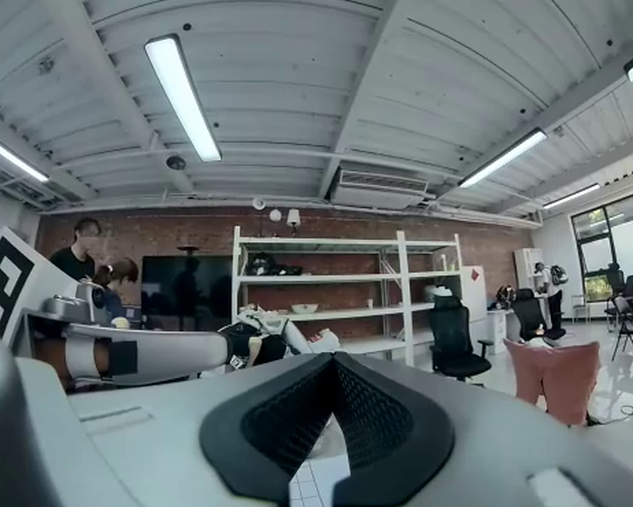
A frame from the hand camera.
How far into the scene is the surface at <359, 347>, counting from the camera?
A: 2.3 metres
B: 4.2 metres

A: 2.3 metres

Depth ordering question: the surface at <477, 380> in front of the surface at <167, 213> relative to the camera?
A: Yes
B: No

A: Yes

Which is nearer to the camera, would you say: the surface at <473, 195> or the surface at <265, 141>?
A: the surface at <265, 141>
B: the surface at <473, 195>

A: the surface at <265, 141>

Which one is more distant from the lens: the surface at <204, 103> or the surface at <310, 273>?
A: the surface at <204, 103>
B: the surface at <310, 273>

B: the surface at <310, 273>

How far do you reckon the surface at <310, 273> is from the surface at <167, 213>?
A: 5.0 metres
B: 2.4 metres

B: 2.4 metres

